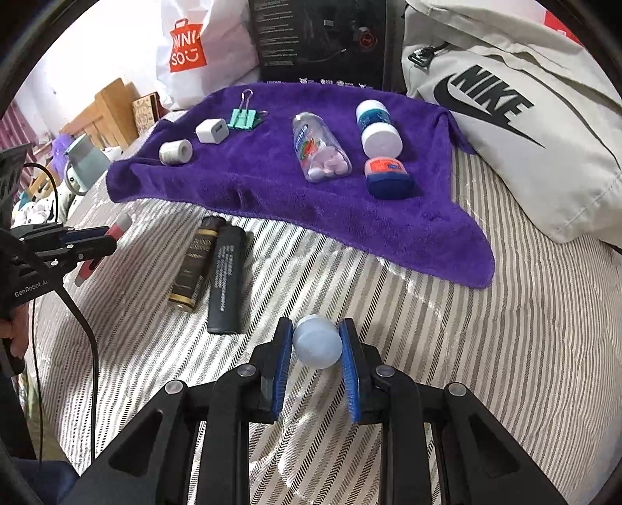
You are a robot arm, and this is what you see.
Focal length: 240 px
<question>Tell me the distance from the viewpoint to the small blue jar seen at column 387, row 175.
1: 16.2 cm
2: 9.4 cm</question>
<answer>1</answer>
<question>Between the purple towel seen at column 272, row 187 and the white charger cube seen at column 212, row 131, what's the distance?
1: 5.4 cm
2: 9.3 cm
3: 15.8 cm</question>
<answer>3</answer>
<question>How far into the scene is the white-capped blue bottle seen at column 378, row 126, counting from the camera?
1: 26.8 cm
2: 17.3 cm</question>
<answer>2</answer>
